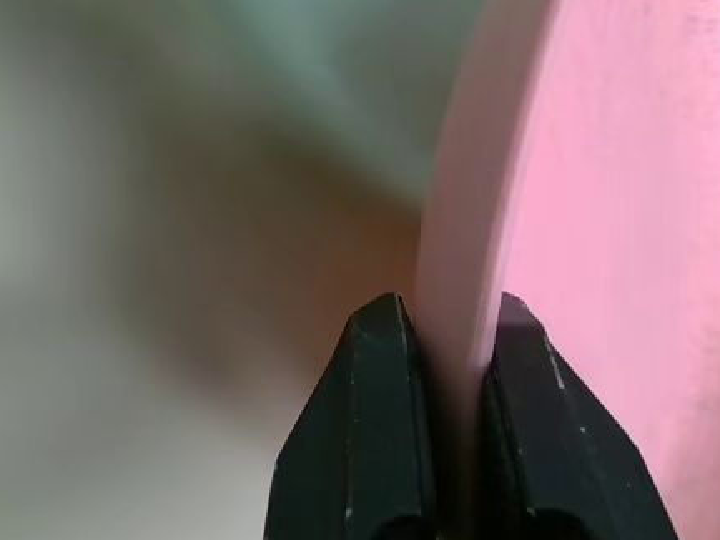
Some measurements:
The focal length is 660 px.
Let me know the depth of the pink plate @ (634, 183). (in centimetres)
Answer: 16.1 cm
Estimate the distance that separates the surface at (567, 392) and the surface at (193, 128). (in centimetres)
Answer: 10.0 cm
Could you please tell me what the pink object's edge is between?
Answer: The pink object's edge is between the two dark jaws of the gripper.
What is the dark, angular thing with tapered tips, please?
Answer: A gripper's jaws
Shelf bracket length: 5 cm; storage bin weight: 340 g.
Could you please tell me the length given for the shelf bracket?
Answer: The length given for the shelf bracket is 5 cm.
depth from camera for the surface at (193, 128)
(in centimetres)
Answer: 13.9 cm
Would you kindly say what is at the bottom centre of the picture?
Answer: At the bottom centre are the jaws of a gripper, closed around the edge of something.
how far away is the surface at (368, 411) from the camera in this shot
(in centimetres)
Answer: 6.6 cm
